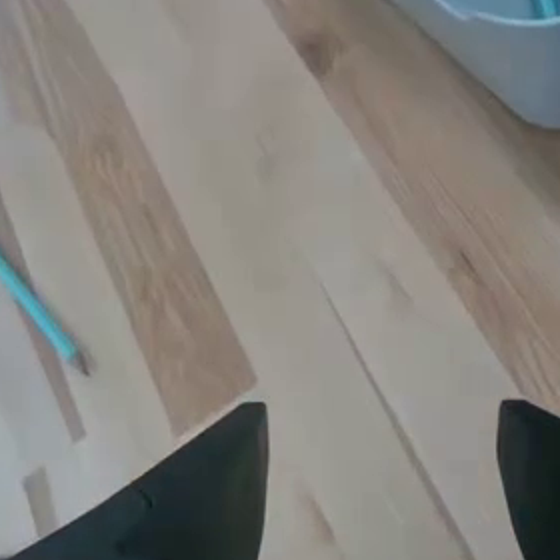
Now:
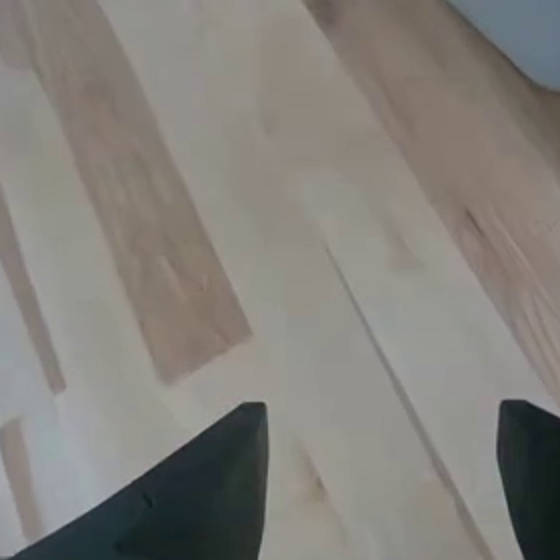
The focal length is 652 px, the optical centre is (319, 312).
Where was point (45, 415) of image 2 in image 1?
[67, 463]
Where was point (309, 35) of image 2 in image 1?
[301, 81]
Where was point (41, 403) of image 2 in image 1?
[63, 452]
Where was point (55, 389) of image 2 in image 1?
[75, 437]
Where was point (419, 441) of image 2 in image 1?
[422, 484]
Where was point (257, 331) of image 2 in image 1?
[261, 377]
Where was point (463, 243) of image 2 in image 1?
[458, 284]
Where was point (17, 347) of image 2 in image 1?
[39, 397]
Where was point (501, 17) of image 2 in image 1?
[481, 61]
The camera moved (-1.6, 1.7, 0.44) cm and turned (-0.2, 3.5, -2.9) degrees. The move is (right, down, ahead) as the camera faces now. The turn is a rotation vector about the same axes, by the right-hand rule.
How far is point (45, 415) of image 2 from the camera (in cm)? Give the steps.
Match in image 1: (67, 463)
Lens distortion: small
Corrected for the turn = (67, 463) rotated by (0.2, -3.5, 2.9) degrees = (13, 450)
Parallax in y = 450 − 415 = 35 px
Pixels from centre = 450 − 312 = 138 px
Depth = (focal length × move down − pixels from centre × move ahead) ÷ parallax = (652 × 1.7 − 138 × 0.44) ÷ 35 = (1108.4 − 60.72) ÷ 35 = 1047.68 ÷ 35 = 29.9 cm
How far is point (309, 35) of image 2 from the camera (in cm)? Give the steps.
Match in image 1: (301, 81)
Lens distortion: small
Corrected for the turn = (301, 81) rotated by (0.2, -3.5, 2.9) degrees = (273, 76)
Parallax in y = 76 − 35 = 41 px
Pixels from centre = 76 − 312 = -236 px
Depth = (focal length × move down − pixels from centre × move ahead) ÷ parallax = (652 × 1.7 − (-236) × 0.44) ÷ 41 = (1108.4 − (-103.84)) ÷ 41 = 1212.24 ÷ 41 = 29.6 cm
